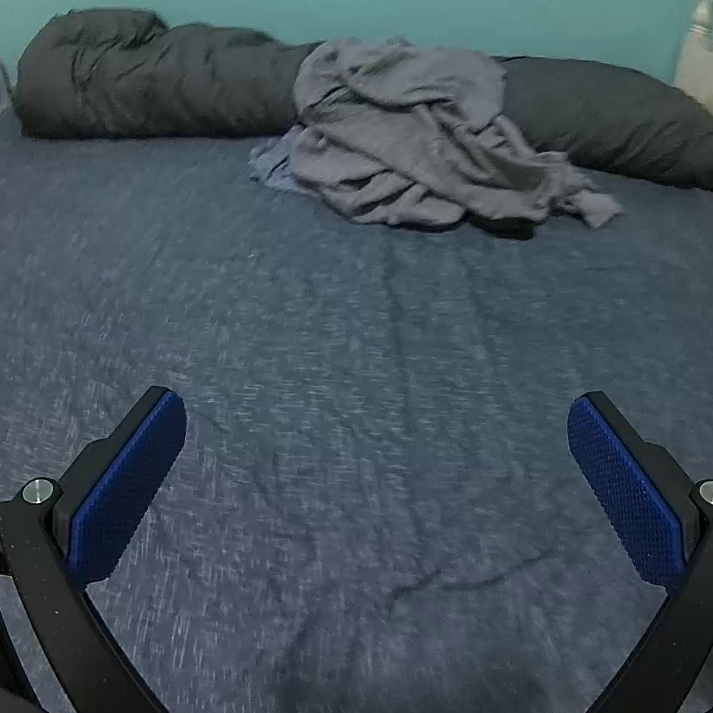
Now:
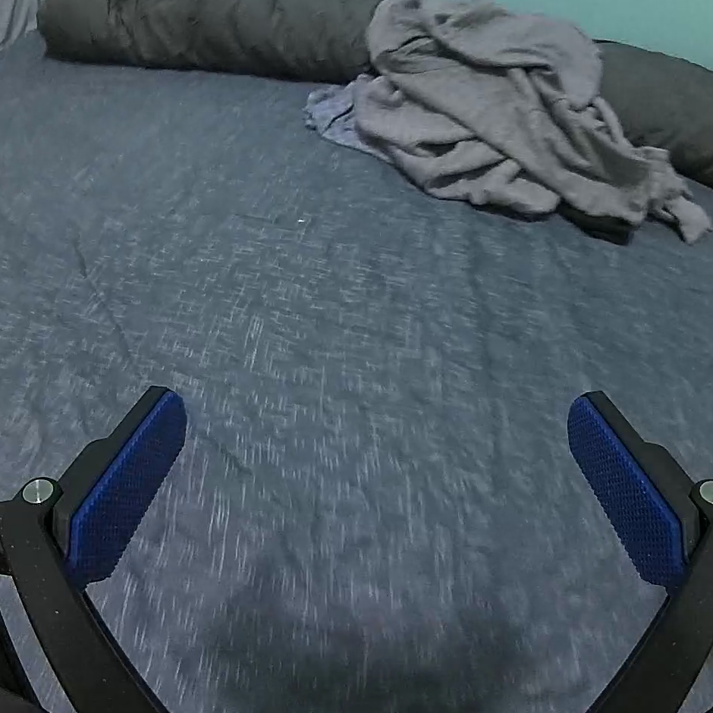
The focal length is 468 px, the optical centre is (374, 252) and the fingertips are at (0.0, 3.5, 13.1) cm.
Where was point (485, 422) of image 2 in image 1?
[396, 384]
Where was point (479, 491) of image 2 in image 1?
[394, 434]
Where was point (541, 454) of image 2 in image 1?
[444, 405]
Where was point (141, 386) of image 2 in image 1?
[145, 384]
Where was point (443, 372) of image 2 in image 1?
[363, 353]
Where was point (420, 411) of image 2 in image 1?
[346, 381]
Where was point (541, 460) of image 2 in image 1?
[444, 410]
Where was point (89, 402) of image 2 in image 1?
[111, 399]
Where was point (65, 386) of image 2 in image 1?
[92, 391]
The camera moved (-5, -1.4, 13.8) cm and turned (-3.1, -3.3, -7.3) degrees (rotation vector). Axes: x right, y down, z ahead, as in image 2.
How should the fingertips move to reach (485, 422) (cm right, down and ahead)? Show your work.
Same point in image 1: (396, 384)
Lens distortion: too large to triangulate
Depth ≈ 33.1 cm
Right of the camera ≈ 8.4 cm
Down from the camera ≈ 12.8 cm
From the fingertips = (right, down, depth) − fingertips = (8.4, 12.8, 33.1) − (0.0, 3.5, 13.1) = (8.4, 9.3, 20.0) cm
Between the fingers? no
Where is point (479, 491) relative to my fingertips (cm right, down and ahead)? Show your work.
Same point in image 1: (394, 434)
Lens distortion: too large to triangulate
Depth ≈ 28.5 cm
Right of the camera ≈ 7.2 cm
Down from the camera ≈ 16.3 cm
From the fingertips = (right, down, depth) − fingertips = (7.2, 16.3, 28.5) − (0.0, 3.5, 13.1) = (7.2, 12.8, 15.4) cm
Between the fingers? no
